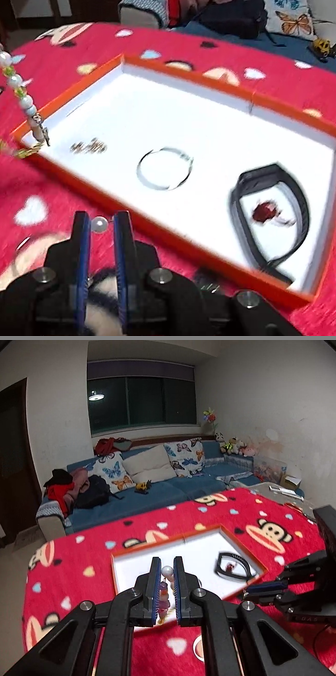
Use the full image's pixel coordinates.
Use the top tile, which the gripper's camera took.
* **distance from camera to the white pearl bead at <99, 224> (inches):** 5.2
* **the point at <204, 83> distance from lens (inches):** 12.7
* **dist the black wristband at <271, 213> to the point at <11, 241> (inches):** 8.4
* **est. distance the white pearl bead at <99, 224> to the point at <50, 63> (inches):** 15.1
* **point-to-point distance the point at <326, 292>–the point at <91, 177> (inches):** 9.0
* **the point at <204, 83> to the point at <107, 145> straight line (inches):** 5.4
* **farther of the point at <91, 177> and the point at <11, 241>:** point at <91, 177>
